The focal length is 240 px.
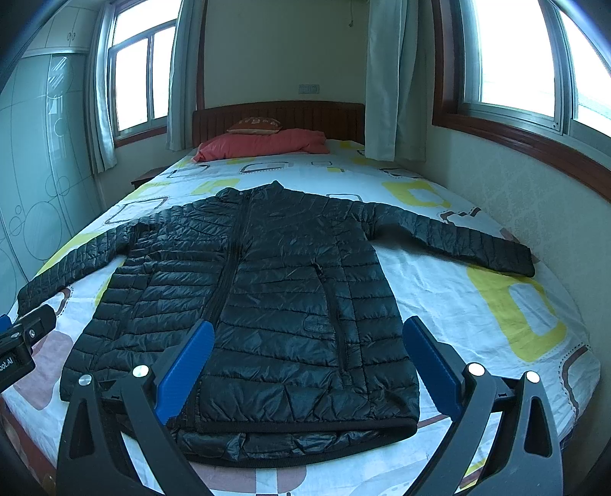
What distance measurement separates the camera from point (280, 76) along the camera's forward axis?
1.48m

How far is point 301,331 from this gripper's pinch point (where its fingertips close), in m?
0.13

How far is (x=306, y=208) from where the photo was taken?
0.47 meters

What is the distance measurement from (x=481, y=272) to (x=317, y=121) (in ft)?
5.61

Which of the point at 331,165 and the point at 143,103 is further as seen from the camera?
the point at 143,103

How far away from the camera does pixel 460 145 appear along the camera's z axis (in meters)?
0.69

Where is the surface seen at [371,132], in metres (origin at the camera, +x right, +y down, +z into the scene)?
(0.272, -0.532, 0.880)

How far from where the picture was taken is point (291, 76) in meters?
1.49

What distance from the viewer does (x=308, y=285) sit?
0.30 metres

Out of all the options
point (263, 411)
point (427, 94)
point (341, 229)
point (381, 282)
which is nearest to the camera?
point (263, 411)

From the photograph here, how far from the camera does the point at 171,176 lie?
1.03m

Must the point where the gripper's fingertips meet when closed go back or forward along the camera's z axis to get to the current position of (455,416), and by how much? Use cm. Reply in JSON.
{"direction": "back", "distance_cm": 7.5}

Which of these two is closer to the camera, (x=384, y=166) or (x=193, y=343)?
(x=193, y=343)

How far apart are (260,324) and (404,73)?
108.5cm

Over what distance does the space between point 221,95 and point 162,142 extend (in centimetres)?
67.3

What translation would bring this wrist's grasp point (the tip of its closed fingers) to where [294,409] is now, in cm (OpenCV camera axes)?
(-1.4, 10.7, 5.5)

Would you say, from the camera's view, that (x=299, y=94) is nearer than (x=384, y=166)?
No

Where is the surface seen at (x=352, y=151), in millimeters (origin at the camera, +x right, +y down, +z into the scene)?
(295, -695, 1434)

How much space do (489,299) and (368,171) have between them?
81.4cm

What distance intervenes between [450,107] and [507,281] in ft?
2.63

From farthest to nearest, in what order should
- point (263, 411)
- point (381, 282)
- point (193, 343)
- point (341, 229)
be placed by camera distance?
1. point (341, 229)
2. point (381, 282)
3. point (263, 411)
4. point (193, 343)

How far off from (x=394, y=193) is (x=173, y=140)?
5.799ft

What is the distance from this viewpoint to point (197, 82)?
1.39m

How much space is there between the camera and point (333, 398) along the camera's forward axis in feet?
0.64

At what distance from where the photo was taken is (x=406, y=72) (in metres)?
0.71

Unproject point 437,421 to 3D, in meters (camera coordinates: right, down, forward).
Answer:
(0.137, 0.175, 0.172)

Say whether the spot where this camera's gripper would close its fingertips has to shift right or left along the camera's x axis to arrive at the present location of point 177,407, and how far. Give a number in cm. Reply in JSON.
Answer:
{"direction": "left", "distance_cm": 5.1}
